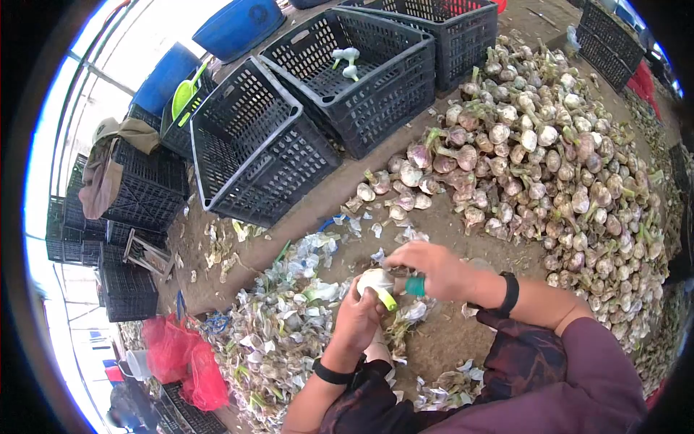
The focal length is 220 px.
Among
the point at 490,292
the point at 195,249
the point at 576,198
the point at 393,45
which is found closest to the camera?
the point at 490,292

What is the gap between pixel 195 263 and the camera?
0.650 metres

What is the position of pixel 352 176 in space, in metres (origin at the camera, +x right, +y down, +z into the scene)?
(-0.039, -0.126, 0.608)

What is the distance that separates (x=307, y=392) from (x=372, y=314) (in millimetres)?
169

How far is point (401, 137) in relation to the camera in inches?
22.89

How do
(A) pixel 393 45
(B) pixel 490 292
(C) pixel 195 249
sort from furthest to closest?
1. (C) pixel 195 249
2. (A) pixel 393 45
3. (B) pixel 490 292

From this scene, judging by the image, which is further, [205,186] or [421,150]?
[421,150]

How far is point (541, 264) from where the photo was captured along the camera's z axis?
0.521m

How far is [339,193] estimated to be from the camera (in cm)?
63.1

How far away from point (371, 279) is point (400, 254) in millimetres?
62

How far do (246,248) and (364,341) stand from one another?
1.527 ft

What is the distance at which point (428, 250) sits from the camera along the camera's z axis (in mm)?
284

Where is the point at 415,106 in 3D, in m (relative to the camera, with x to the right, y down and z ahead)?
(0.131, -0.310, 0.532)

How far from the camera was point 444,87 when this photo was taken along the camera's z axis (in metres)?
0.510

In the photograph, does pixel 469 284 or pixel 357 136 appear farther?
pixel 357 136

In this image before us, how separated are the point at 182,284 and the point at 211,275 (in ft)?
0.759

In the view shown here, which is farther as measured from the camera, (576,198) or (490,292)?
(576,198)

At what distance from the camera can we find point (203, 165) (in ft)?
1.443

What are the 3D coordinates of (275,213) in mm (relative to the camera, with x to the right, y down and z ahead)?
(-247, -23, 567)

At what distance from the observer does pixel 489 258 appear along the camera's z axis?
0.565 meters

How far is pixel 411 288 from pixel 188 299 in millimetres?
870

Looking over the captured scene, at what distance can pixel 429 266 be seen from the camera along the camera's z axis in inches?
10.53

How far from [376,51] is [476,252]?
66.7 cm
